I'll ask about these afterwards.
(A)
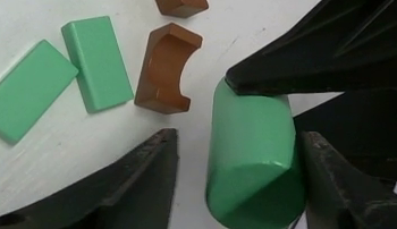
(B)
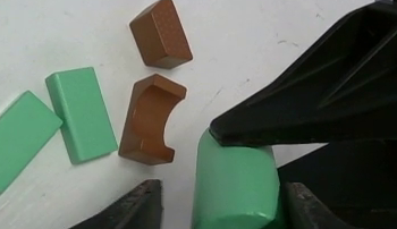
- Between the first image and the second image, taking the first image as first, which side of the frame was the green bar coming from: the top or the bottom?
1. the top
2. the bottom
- 1
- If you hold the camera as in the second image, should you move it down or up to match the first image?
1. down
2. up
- 1
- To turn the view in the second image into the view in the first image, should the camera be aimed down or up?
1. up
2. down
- 2
